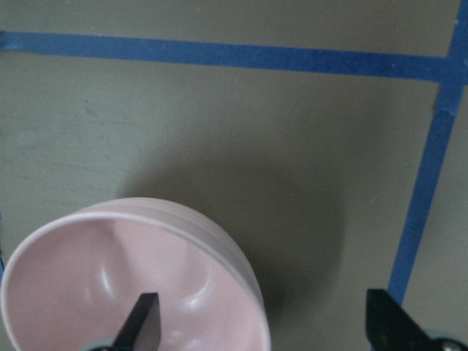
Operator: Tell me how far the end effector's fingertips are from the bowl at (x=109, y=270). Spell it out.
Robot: nine centimetres
